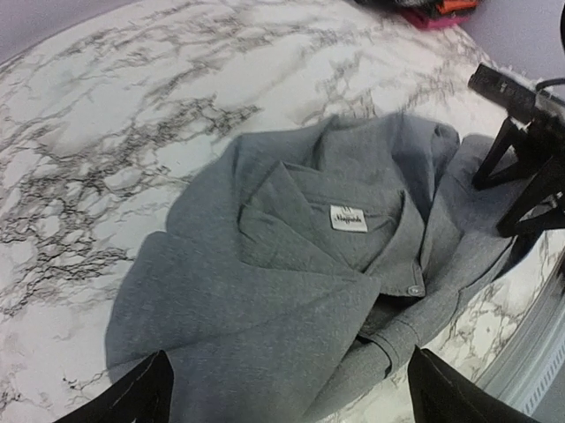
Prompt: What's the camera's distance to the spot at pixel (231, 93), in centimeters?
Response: Looks like 31.3 centimeters.

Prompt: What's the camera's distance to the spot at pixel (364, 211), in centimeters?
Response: Looks like 26.2 centimeters.

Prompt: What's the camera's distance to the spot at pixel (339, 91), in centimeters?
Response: Looks like 34.3 centimeters.

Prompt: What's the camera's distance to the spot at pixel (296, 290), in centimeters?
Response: Looks like 18.2 centimeters.

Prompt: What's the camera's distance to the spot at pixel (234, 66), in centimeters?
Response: Looks like 33.0 centimeters.

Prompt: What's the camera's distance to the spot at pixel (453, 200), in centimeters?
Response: Looks like 26.2 centimeters.

